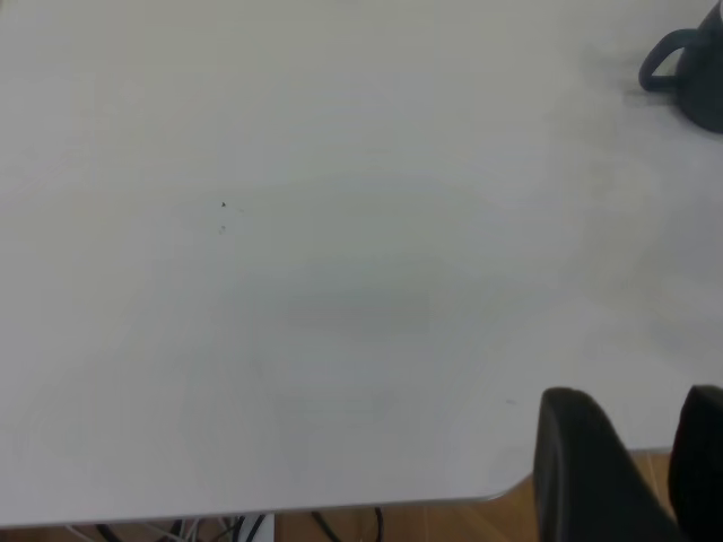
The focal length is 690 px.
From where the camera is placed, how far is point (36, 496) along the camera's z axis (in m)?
0.458

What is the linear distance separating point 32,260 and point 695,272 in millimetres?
498

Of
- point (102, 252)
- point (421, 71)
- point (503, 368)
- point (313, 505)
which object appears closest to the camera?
point (313, 505)

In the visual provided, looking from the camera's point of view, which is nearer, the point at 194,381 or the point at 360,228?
the point at 194,381

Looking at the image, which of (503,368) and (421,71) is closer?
(503,368)

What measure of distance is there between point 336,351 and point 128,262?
0.579 ft

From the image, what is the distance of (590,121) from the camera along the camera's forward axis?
57.7 centimetres

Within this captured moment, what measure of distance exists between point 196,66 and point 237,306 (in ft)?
0.785

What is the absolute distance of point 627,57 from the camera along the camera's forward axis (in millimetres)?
606

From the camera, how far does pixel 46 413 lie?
482mm

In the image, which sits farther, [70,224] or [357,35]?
[357,35]

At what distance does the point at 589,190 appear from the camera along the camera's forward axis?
54.8 centimetres

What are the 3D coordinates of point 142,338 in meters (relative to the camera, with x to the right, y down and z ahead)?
(-0.164, 0.043, 0.503)

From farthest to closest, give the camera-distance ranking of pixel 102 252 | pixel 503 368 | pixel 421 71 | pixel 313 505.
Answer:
pixel 421 71 → pixel 102 252 → pixel 503 368 → pixel 313 505

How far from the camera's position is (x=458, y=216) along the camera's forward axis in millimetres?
541

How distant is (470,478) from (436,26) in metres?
0.399

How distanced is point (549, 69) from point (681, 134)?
0.122 m

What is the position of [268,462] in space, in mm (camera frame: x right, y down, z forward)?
(-67, 122, 461)

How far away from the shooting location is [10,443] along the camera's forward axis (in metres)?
0.474

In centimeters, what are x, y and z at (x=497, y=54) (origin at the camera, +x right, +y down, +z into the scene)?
(11.3, -19.7, 61.1)

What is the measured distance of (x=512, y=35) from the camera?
62.0 cm

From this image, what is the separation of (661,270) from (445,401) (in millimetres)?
191

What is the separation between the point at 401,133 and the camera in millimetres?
577
